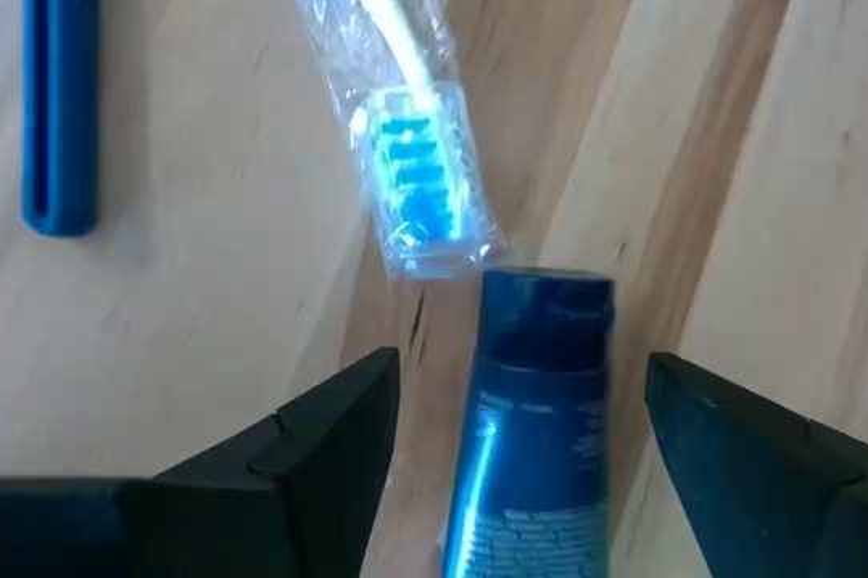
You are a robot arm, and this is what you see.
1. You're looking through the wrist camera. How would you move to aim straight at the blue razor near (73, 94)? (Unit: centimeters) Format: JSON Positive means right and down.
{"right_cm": -9.4, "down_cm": -5.7}
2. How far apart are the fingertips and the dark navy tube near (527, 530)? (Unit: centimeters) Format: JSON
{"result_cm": 2.9}
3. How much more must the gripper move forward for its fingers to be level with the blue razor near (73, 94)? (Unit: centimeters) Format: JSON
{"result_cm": 1.8}
